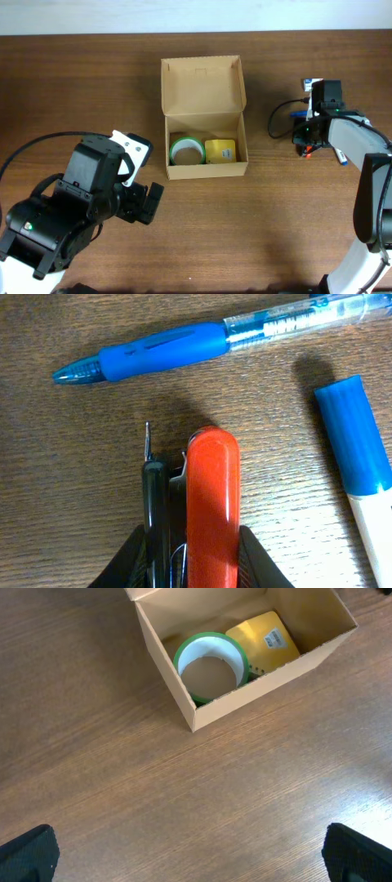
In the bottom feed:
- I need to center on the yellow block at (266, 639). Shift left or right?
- Easy: right.
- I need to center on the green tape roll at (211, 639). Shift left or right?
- Easy: right.
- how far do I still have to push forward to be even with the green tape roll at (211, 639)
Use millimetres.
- 285 millimetres.
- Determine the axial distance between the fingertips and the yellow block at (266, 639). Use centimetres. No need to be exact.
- 31 centimetres forward.
